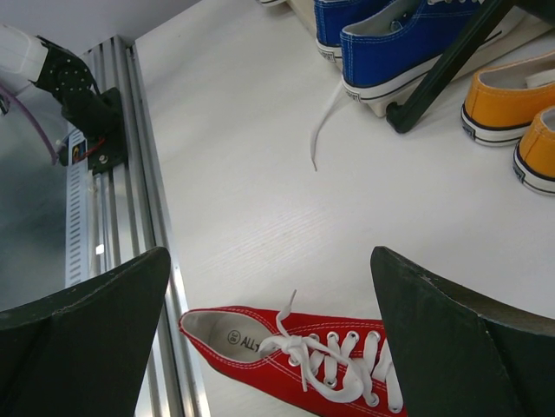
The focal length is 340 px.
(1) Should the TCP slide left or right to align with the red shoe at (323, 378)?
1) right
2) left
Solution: 1) right
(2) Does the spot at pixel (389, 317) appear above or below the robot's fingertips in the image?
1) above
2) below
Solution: 2) below
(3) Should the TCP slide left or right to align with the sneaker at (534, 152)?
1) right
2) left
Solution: 1) right
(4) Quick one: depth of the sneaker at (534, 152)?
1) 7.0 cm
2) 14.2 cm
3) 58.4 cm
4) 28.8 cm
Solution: 4) 28.8 cm
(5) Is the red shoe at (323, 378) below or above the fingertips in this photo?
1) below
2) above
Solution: 1) below
